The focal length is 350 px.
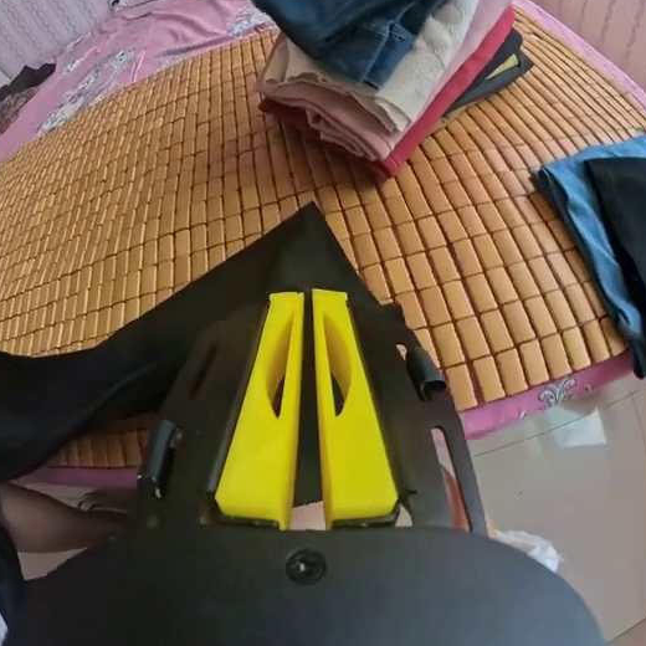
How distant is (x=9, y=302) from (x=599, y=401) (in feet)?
4.413

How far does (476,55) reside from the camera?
33.2 cm

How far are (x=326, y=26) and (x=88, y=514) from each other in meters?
1.060

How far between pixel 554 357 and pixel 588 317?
6.1 cm

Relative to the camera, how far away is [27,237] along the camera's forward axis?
538 millimetres

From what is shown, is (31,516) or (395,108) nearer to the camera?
(395,108)

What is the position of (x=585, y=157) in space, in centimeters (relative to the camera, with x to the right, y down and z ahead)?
(32.2, -19.1, 32.1)

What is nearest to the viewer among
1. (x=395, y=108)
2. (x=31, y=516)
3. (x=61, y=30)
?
(x=395, y=108)

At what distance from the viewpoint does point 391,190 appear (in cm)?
40.1

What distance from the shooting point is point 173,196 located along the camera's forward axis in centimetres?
47.2

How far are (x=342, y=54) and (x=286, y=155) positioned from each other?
0.198 meters

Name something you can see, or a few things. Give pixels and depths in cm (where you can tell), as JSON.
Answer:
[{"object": "black pants", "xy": [83, 398]}, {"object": "bed", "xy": [119, 205], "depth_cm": 50.1}]

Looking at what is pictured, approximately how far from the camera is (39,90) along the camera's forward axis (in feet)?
3.088

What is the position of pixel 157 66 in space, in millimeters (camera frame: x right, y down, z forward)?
(-436, -670, 696)

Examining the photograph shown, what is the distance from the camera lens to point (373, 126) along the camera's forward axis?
0.321 metres

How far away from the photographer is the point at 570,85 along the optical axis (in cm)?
42.5

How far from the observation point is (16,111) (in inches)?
34.62

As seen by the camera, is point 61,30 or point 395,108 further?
point 61,30
